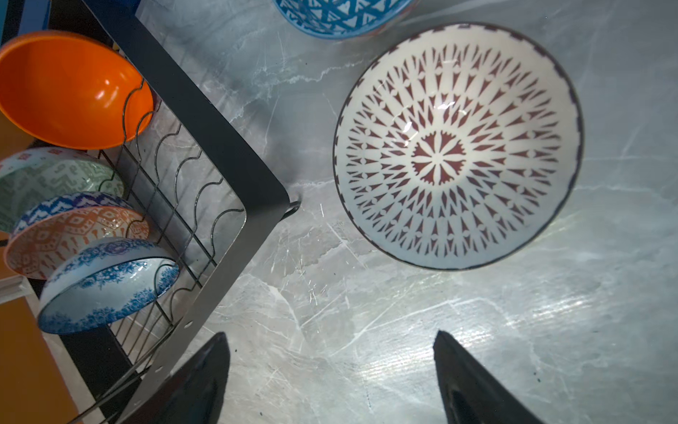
Question: So is the lattice bowl near 457,146 further from the camera than 70 millimetres, would you say?
Answer: yes

Question: Say the depth of point 411,407. Use a full sentence.
Answer: The depth of point 411,407 is 224 millimetres.

Question: From where the camera is, is point 86,232 the more distant one compared to point 437,103?
Answer: yes

Question: depth of point 246,78
Use a full sentence.
Answer: In this image, the depth of point 246,78 is roughly 228 millimetres.

Question: Point 531,33 — depth? Use a full sentence.
Answer: From the lens, point 531,33 is about 148 millimetres away.

Question: Point 353,208 or point 370,402: which one is farther away from the camera? Use a full sentence.
Answer: In terms of distance to the camera, between point 353,208 and point 370,402 the larger belongs to point 370,402.

